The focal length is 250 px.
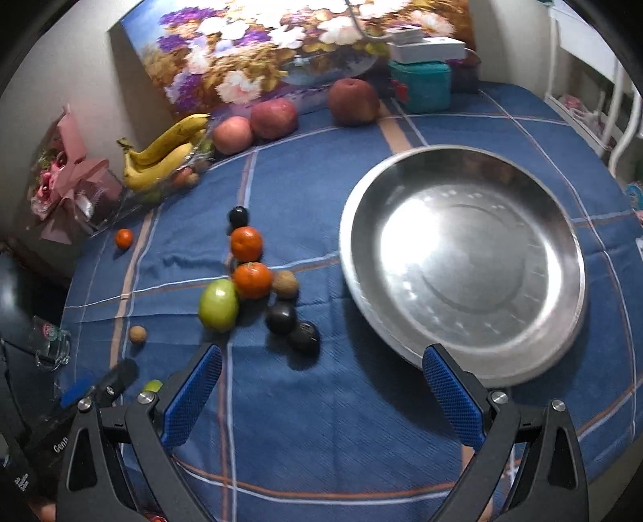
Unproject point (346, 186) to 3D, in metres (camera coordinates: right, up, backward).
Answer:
(0.028, 0.099, -0.260)

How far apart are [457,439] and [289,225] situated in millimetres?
256

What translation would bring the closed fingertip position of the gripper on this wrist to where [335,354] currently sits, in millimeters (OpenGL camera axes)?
(11, -26, -60)

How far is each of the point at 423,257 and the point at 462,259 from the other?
0.123ft

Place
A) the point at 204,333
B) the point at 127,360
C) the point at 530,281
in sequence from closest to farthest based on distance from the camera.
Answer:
the point at 127,360 → the point at 530,281 → the point at 204,333

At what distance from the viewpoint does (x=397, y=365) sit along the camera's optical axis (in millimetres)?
172

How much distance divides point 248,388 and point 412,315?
0.152 meters

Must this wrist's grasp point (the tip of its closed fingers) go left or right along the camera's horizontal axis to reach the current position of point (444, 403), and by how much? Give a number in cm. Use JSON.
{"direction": "right", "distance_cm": 4.9}

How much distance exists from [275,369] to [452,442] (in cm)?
15.7

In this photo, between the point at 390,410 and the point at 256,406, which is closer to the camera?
the point at 390,410

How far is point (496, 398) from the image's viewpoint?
0.062 metres

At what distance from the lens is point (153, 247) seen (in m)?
0.326

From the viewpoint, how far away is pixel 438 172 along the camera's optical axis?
226 mm

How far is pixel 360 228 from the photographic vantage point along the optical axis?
209mm

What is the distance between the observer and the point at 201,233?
0.300 meters

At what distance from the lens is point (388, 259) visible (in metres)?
0.211

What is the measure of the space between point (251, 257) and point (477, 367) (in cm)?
22.3

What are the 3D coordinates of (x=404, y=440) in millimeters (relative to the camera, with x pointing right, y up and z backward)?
(61, -121, -145)

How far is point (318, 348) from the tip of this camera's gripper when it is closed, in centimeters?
6.4

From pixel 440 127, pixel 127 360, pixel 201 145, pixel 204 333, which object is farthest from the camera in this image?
pixel 201 145

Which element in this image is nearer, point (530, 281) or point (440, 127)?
point (530, 281)

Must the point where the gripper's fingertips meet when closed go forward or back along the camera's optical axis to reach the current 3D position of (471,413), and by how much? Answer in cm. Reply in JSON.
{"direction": "back", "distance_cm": 6.8}

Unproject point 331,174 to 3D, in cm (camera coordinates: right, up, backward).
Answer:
(1.3, 12.1, -27.6)

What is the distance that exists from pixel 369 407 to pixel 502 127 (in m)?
0.415

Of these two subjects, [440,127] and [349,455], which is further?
[440,127]

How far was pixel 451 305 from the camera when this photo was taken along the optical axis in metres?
0.180

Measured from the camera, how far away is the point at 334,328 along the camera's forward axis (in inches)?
7.82
